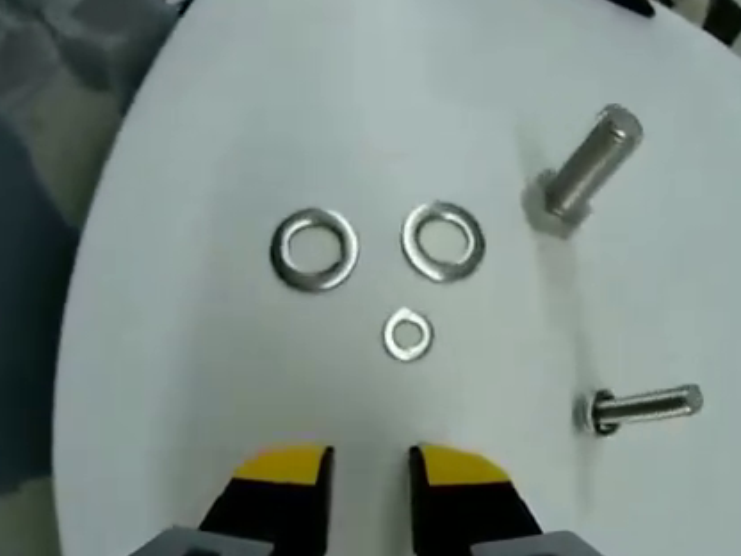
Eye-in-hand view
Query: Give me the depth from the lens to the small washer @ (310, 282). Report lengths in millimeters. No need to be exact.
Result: 145 millimeters
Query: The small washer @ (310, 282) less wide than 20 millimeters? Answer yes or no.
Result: No
